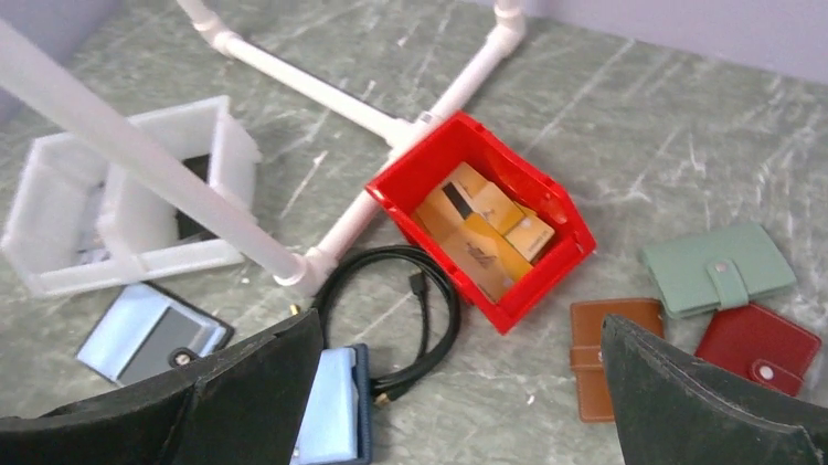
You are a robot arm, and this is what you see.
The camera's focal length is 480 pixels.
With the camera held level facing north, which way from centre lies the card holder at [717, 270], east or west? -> east
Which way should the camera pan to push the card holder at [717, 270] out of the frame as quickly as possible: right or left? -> left
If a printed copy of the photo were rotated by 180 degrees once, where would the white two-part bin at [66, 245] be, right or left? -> right
